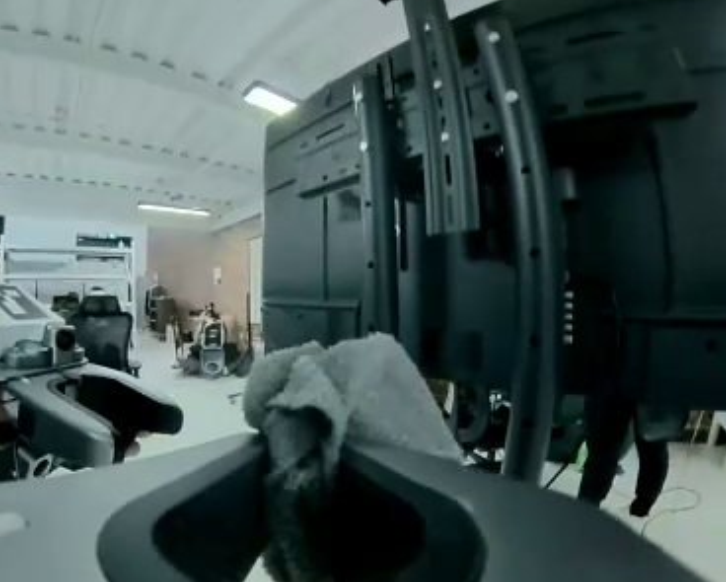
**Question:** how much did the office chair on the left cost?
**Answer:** i can't tell what the chair cost from a photo.

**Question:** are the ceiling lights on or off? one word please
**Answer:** on

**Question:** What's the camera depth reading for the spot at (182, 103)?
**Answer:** 213 centimetres

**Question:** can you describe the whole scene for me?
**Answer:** this is a bright indoor workspace with a white ceiling and a pale floor, seen from just behind a gripper that's holding a grey cloth. the back of a big dark screen with metal mounting rails fills much of the right side, and someone's legs show beneath it. on the left there's another gripper, with a dark office chair and shelves further back.

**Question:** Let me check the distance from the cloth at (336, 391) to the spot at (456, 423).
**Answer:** 155 centimetres

